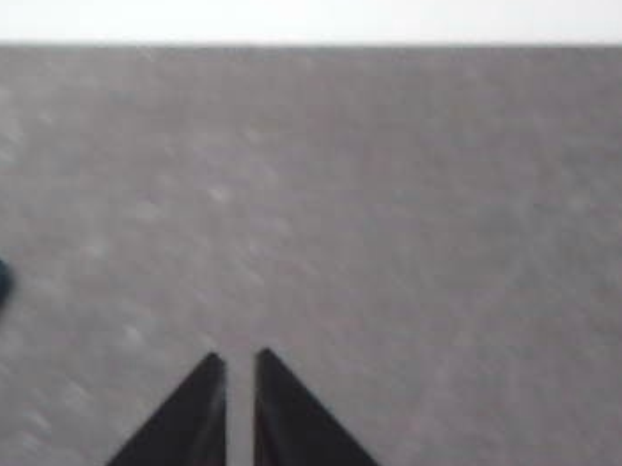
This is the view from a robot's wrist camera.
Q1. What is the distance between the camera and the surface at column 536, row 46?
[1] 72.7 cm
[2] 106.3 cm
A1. 1

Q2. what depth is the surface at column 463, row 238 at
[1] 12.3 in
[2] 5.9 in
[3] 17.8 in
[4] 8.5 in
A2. 3

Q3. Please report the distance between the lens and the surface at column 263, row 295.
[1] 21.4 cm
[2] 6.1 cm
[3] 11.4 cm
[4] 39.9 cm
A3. 4

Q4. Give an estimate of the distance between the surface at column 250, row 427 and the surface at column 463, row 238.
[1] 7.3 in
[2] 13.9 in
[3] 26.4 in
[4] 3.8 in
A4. 1

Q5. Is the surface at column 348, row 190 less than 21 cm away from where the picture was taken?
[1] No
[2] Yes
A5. 1

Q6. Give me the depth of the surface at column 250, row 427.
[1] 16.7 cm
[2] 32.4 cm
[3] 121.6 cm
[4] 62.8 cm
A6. 2

